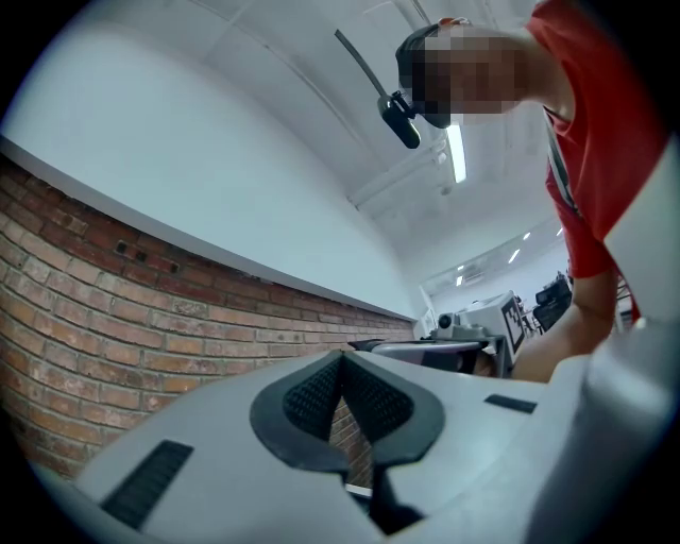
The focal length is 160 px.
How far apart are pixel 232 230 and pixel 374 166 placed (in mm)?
2180

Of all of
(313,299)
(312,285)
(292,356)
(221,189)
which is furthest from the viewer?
(313,299)

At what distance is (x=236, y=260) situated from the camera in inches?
20.34

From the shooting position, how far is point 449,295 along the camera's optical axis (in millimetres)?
4115

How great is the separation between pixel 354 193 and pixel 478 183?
2905 mm

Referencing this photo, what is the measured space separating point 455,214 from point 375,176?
201.1 cm

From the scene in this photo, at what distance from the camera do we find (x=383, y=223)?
2.96 metres

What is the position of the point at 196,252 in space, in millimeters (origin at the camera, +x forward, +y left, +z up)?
(437, 493, 67)

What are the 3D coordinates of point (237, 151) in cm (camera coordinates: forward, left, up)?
(64.3, 54.4, 63.7)

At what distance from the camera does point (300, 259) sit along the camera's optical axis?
0.76 m

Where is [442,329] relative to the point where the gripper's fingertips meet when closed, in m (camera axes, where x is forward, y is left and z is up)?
(0.066, -0.120, -0.020)

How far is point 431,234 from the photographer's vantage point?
308.3 cm

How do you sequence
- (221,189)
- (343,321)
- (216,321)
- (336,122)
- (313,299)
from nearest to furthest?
(216,321), (221,189), (313,299), (343,321), (336,122)

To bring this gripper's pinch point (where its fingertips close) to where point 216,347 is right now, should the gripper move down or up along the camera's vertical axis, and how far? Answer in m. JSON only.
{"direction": "down", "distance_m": 0.198}

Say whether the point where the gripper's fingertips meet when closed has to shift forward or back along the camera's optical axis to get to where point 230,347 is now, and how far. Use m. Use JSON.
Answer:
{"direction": "forward", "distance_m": 0.351}

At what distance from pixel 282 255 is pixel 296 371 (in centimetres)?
65.1

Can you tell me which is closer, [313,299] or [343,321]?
[313,299]

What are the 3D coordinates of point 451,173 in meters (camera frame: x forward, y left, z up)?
(1.928, -1.665, 1.488)

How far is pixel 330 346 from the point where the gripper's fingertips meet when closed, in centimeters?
86.4

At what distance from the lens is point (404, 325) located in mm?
2388

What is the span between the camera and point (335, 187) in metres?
1.77

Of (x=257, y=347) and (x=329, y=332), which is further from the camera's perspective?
(x=329, y=332)

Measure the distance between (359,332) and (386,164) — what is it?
7.745ft

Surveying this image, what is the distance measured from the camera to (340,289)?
960mm

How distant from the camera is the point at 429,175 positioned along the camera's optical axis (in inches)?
81.78

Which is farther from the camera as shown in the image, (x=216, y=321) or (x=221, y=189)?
(x=221, y=189)

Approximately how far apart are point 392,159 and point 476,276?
398.0 centimetres
